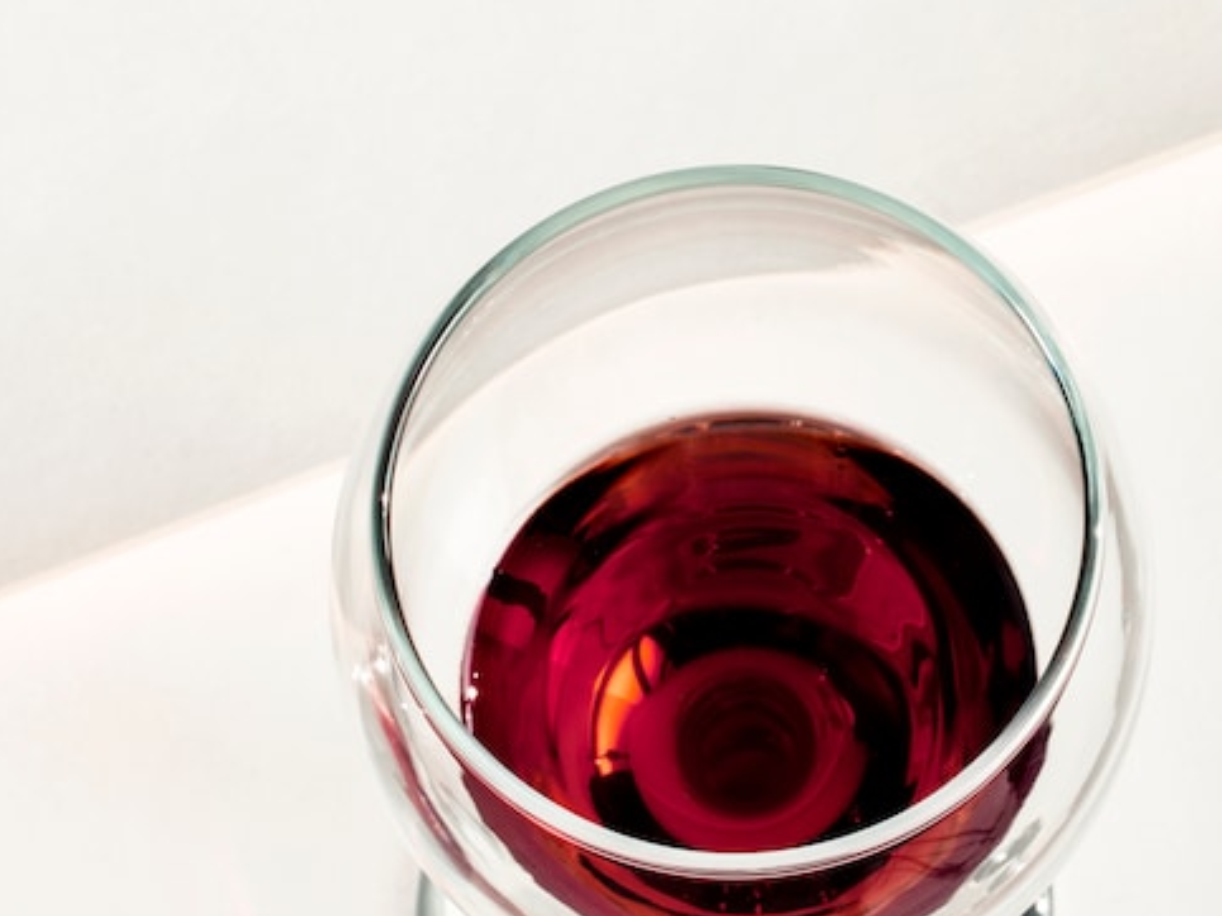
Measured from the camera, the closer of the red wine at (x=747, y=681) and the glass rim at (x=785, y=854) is the glass rim.
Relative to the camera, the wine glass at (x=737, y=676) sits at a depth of 37.9 centimetres.
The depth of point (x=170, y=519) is 42.2 centimetres.
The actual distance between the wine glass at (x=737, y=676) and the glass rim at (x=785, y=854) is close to 7.2 centimetres.
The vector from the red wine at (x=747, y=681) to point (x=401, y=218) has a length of 7.2 centimetres.
